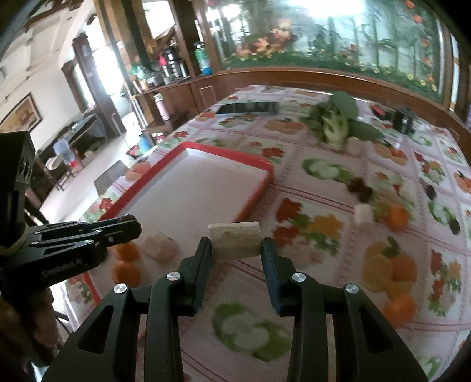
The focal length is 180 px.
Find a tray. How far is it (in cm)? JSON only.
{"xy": [198, 186], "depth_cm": 28.5}
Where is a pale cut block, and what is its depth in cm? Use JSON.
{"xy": [236, 240], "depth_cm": 11.6}
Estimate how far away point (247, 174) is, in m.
0.281
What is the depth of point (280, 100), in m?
0.467
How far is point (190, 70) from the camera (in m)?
1.264
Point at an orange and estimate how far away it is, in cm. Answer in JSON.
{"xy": [125, 272], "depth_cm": 17.2}
